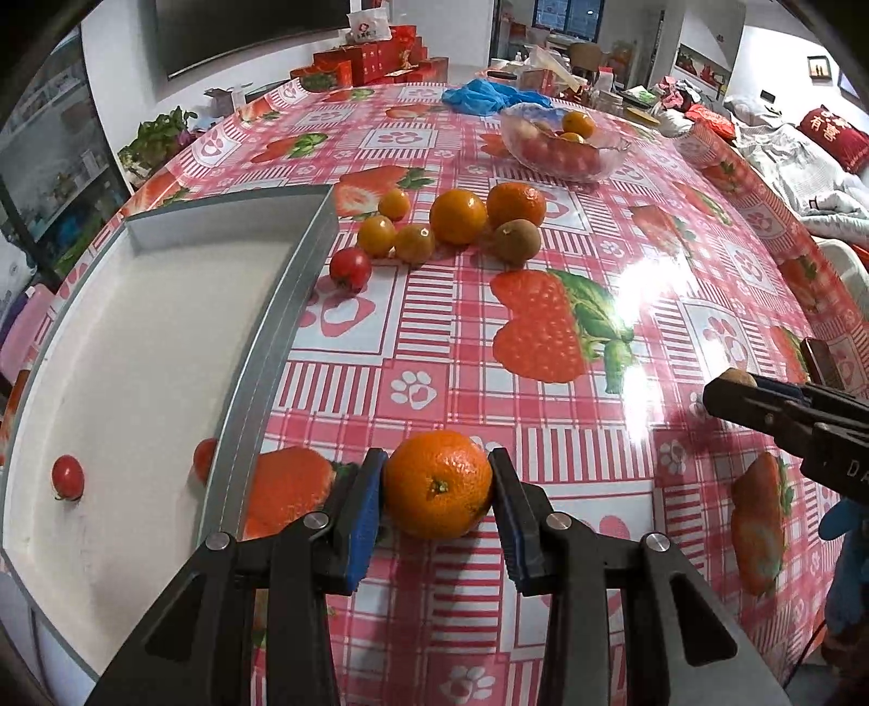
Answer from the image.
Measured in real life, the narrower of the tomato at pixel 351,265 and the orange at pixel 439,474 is the tomato.
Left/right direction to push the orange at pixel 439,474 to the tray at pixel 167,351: left.
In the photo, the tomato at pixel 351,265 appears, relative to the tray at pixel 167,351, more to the right.
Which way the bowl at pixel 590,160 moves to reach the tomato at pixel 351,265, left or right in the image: left.
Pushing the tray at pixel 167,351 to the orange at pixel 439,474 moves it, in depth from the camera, closer
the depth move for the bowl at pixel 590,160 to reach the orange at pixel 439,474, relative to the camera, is closer
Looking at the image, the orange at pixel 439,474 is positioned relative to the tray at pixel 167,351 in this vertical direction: down.
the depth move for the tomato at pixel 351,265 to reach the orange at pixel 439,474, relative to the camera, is closer
